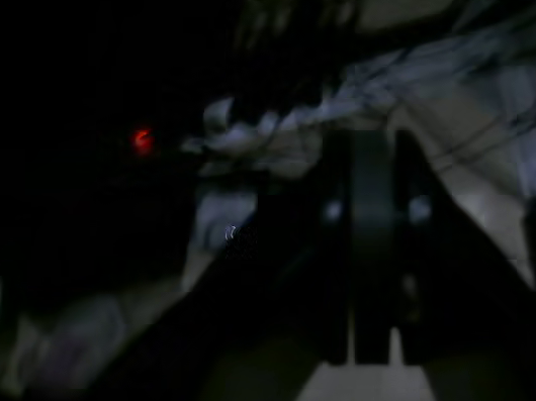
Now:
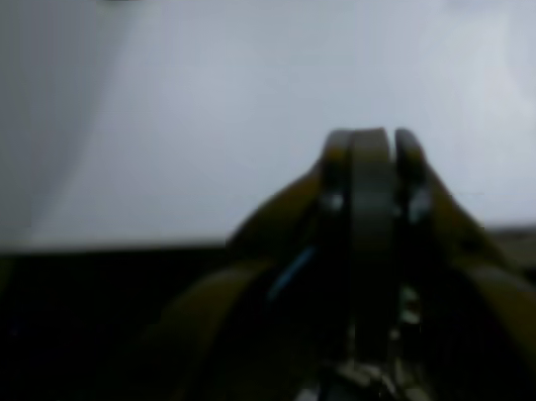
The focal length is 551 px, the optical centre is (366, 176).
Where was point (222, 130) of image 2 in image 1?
out of view
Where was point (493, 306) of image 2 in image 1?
on the gripper
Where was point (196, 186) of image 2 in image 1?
out of view
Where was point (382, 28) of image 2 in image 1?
out of view
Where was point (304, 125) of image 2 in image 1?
out of view
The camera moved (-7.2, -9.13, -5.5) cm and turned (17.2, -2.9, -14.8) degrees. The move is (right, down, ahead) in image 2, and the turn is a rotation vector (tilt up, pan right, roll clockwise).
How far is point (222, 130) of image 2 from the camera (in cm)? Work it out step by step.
Same point in image 1: out of view, so can't triangulate
Depth ~ 18.1 cm
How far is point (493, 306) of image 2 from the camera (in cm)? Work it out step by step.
Same point in image 1: it moves with the camera, so can't triangulate
Depth ~ 7.0 cm
